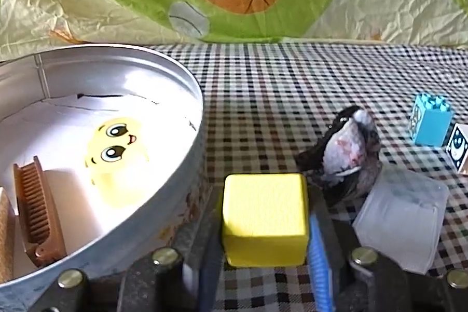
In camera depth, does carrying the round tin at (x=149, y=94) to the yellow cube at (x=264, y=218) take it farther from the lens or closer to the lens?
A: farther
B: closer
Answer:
B
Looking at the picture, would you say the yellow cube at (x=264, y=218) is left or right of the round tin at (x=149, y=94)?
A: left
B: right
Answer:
B
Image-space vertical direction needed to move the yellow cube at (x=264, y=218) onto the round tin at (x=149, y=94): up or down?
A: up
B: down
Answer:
A
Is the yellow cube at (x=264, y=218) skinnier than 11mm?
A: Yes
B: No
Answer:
B
